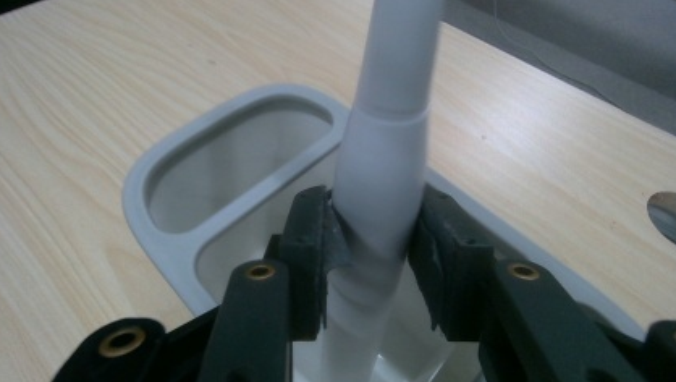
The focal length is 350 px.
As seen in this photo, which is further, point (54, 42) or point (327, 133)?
point (54, 42)

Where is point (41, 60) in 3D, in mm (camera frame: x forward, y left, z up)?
(287, 244, 107)

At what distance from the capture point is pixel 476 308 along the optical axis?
2.90 inches

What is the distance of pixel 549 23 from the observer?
1.510 meters

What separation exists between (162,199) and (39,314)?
0.148 meters

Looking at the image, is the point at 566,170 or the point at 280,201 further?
the point at 566,170

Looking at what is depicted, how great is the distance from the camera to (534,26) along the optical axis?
1.494 m

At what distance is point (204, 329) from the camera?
0.065 m

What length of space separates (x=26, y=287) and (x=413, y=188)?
0.742 ft

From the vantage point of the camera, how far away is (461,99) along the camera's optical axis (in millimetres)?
294

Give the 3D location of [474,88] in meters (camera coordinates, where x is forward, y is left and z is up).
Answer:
(0.302, -0.118, 0.089)

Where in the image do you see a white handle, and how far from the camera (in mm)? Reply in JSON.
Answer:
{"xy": [384, 159], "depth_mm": 81}

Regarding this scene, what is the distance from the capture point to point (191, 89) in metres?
0.279

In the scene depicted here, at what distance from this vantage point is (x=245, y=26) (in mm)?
326

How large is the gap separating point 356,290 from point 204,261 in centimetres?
4.2

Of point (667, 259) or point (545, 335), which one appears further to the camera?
point (667, 259)

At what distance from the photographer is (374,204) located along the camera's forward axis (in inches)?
3.36

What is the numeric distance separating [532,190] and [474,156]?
0.152 feet

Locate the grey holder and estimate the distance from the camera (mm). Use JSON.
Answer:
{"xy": [157, 232], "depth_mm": 95}
